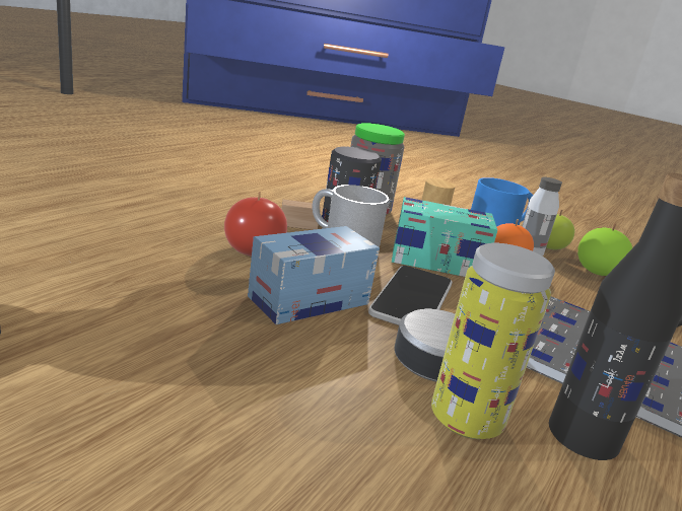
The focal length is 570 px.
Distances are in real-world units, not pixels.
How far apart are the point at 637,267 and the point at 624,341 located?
0.056 metres

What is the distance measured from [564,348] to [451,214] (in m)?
0.236

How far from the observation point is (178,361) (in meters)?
0.496

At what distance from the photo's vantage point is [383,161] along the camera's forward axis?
87.1cm

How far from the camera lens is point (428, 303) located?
2.130ft

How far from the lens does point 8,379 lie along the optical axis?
443mm

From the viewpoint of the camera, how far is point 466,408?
0.444 meters

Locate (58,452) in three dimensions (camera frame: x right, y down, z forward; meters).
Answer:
(-0.190, 0.133, 0.386)

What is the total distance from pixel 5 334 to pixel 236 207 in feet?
0.918

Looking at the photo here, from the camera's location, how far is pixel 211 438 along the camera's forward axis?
0.418m

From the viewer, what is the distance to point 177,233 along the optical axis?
2.424 feet

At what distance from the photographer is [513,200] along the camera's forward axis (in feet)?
2.877

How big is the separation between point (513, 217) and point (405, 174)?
34.2 centimetres

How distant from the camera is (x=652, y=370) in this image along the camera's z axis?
0.428m

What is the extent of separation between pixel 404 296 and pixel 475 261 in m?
0.238

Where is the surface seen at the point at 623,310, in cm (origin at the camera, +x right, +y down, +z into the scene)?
(20.8, 4.1, 41.4)

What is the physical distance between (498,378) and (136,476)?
0.265 meters

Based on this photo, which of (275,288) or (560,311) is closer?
(275,288)

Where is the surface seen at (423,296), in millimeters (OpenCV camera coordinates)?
(97, 48, 664)
